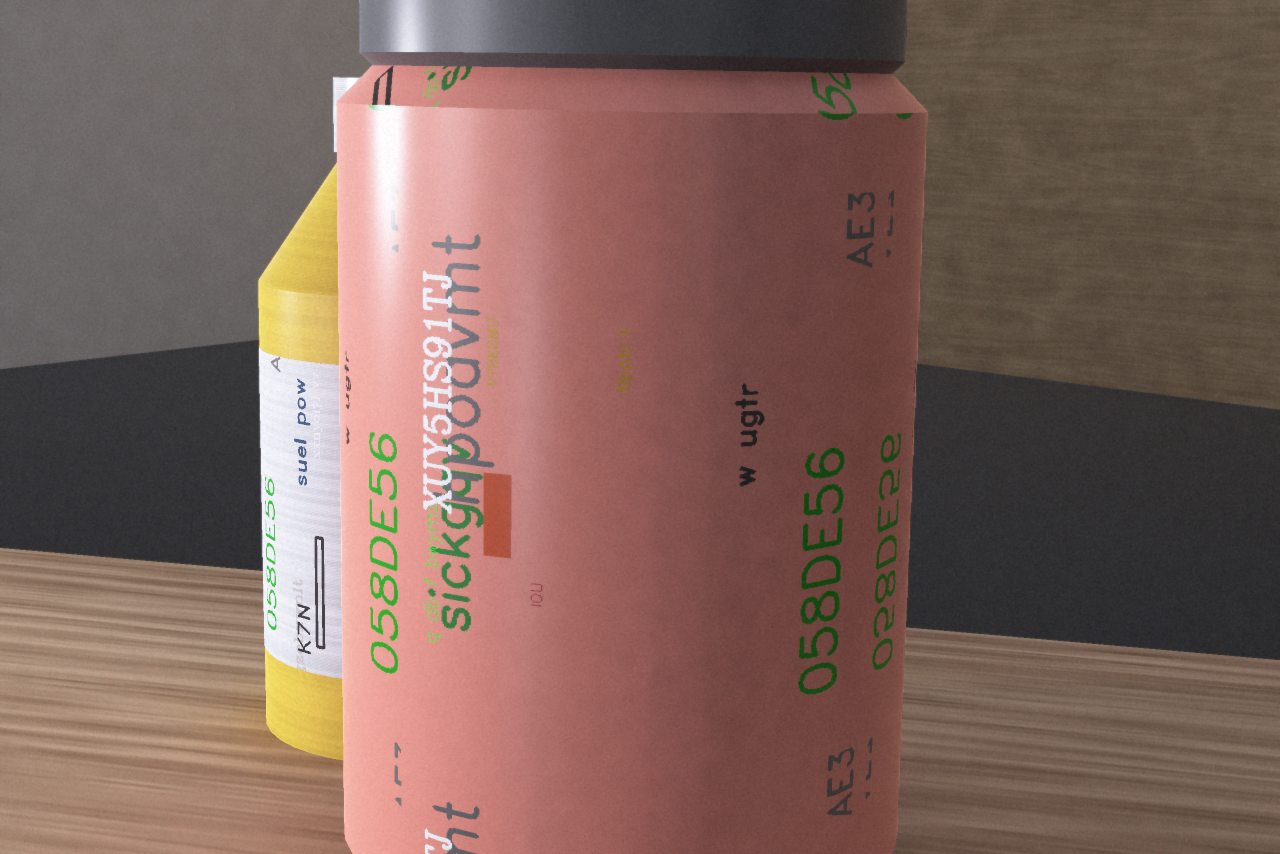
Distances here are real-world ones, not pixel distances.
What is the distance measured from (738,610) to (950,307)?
129.78 inches

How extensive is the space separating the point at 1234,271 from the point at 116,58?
1.932 meters

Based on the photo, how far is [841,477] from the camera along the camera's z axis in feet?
0.861

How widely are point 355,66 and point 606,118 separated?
3.681 meters

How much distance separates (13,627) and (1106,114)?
9.940 feet

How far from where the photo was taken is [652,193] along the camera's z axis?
0.244 m

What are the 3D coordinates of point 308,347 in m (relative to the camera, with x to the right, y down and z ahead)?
(-0.057, -0.014, 0.334)

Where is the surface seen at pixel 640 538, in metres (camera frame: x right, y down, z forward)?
(0.000, 0.014, 0.252)

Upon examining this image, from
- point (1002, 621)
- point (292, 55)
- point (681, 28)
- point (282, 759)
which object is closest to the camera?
point (681, 28)

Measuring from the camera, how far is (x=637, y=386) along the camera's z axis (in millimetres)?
249

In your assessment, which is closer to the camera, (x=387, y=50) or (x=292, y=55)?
(x=387, y=50)

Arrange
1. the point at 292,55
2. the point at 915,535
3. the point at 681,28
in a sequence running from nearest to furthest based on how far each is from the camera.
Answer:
the point at 681,28
the point at 915,535
the point at 292,55

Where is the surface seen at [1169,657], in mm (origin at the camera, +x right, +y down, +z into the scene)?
(112, 49, 414)

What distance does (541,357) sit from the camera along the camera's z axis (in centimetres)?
24.9

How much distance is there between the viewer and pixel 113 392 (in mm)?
3098

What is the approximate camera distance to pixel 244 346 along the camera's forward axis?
3.634 metres

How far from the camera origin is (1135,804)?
1.081ft

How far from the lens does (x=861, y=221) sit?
25.8 cm

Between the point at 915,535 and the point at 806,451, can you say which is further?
the point at 915,535

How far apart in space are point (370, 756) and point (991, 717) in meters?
0.143

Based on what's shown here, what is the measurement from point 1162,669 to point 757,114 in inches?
8.11

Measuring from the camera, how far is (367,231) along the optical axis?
264 mm

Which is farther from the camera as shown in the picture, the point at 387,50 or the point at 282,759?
the point at 282,759
